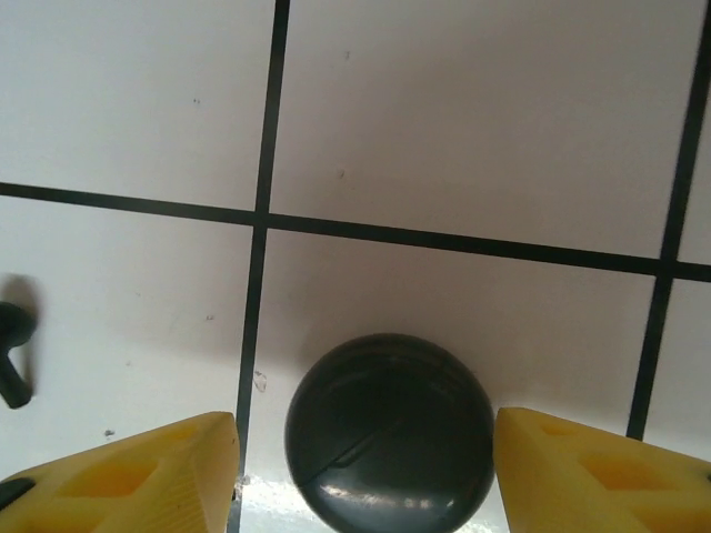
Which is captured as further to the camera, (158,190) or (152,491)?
(158,190)

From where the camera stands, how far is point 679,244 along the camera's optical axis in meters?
0.100

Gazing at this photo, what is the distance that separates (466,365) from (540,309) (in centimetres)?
2.3

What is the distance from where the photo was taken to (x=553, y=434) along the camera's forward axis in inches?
3.01

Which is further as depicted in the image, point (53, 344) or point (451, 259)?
point (53, 344)

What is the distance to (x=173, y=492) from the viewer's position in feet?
0.212

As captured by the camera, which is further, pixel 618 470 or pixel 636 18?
pixel 636 18

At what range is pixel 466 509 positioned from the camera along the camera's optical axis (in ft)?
0.320

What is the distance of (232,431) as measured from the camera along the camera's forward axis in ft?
0.301

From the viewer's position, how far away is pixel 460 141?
0.107 meters

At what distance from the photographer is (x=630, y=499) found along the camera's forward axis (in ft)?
0.189

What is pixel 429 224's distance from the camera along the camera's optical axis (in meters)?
0.110

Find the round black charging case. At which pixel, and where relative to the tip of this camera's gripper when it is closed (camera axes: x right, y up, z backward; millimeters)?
[388,434], offset (5, -2, -6)

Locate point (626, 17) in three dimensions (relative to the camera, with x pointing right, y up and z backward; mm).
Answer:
(61, 58, -99)

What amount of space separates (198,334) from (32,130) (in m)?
0.077

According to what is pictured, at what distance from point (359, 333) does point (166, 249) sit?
59 mm

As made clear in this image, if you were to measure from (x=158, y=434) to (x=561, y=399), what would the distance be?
0.091m

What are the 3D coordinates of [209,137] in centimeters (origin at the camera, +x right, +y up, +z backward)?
(-3.9, 3.6, -11.8)
